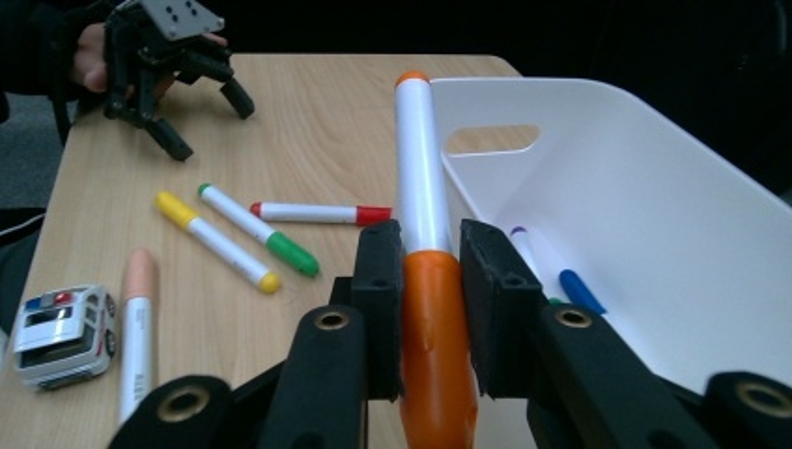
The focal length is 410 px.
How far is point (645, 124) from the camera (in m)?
0.284
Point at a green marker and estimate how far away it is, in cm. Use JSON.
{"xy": [279, 244], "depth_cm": 31.4}
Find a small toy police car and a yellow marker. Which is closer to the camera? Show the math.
Small toy police car: at (64, 328), depth ~ 22.0 cm
Yellow marker: at (176, 210), depth ~ 32.0 cm
Compare the depths: 22.0 < 32.0
Answer: small toy police car
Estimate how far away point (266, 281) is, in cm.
29.5
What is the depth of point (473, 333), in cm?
8.6
